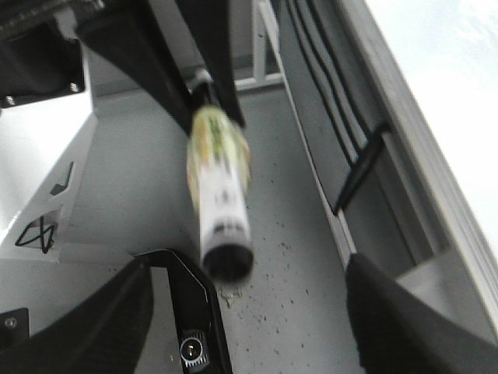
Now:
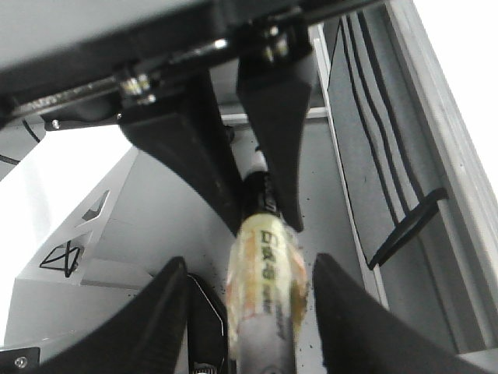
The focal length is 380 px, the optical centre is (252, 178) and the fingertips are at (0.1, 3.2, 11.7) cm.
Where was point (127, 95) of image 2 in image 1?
[80, 2]
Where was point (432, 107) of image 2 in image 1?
[362, 41]
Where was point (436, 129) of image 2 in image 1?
[368, 62]
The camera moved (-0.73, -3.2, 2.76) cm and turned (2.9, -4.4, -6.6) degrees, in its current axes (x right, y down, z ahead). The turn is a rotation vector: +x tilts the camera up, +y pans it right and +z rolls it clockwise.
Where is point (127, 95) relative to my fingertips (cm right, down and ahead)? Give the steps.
Match in image 1: (80, 2)
Lens distortion: small
Without the rotation = (80, 2) rotated by (-2.9, 4.4, 6.6) degrees = (136, 14)
Parallax in y = 14 − 95 = -81 px
Pixels from centre = 14 − 178 = -164 px
Depth = (focal length × move down − pixels from centre × move ahead) / parallax = (380 × (-3.2) − (-164) × 2.76) / (-81) = (-1216 − (-452.64)) / (-81) = -763.36 / (-81) = 9.4 cm
Right of the camera = (x − centre x) × depth / focal length = (127 − 252) × 9.4 / 380 = -3.1 cm
Down from the camera = (y − centre y) × depth / focal length = (95 − 178) × 9.4 / 380 = -2.1 cm
Offset = (right, down, depth) − fingertips = (-3.1, -2.1, 9.4) − (0.1, 3.2, 11.7) = (-3.2, -5.3, -2.3) cm
Between the fingers? no
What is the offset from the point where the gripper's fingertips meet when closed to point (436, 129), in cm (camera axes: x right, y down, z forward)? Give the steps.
Match in image 1: (368, 62)
Lens distortion: small
Without the rotation = (368, 62) rotated by (-2.9, 4.4, 6.6) degrees = (411, 96)
Parallax in y = 96 − 129 = -33 px
Pixels from centre = 96 − 178 = -82 px
Depth = (focal length × move down − pixels from centre × move ahead) / parallax = (380 × (-3.2) − (-82) × 2.76) / (-33) = (-1216 − (-226.32)) / (-33) = -989.68 / (-33) = 30.0 cm
Right of the camera ≈ 14.4 cm
Down from the camera ≈ -3.9 cm
Offset = (right, down, depth) − fingertips = (14.4, -3.9, 30.0) − (0.1, 3.2, 11.7) = (14.3, -7.1, 18.3) cm
Between the fingers? no
